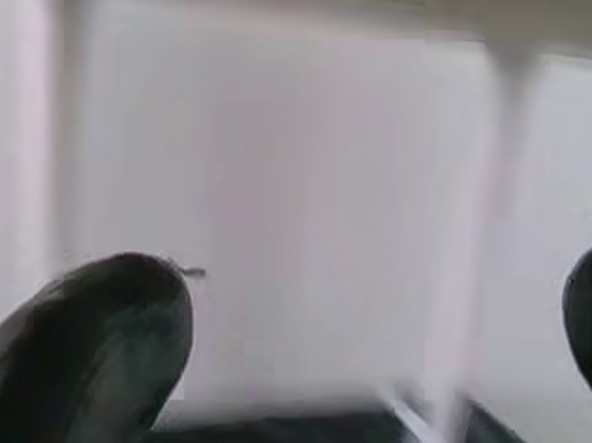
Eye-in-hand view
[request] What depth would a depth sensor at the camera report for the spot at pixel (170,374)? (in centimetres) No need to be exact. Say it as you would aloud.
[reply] ten centimetres
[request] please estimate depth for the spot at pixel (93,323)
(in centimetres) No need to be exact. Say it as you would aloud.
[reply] eight centimetres
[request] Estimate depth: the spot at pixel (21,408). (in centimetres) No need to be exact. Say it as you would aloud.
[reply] seven centimetres
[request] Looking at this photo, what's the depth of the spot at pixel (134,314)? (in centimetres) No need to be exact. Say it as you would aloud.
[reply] eight centimetres
